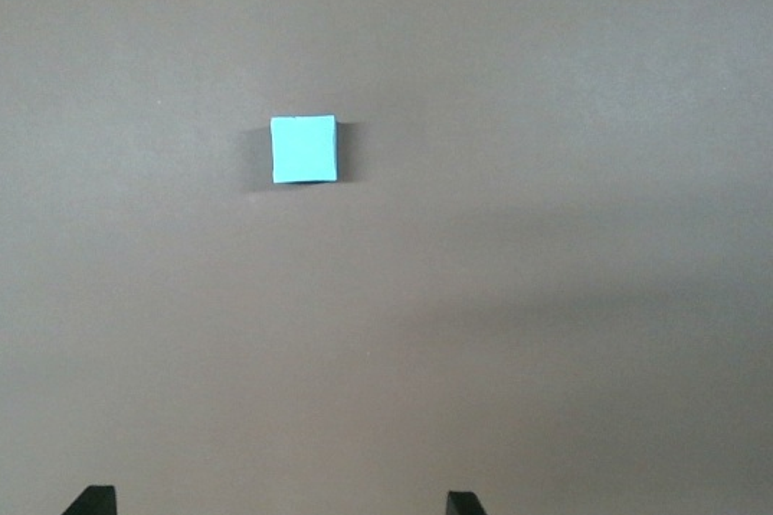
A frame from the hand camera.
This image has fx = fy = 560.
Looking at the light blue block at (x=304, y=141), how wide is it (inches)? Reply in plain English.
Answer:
Looks like 2.3 inches.
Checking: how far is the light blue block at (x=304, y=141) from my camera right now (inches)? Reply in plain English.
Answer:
20.4 inches.
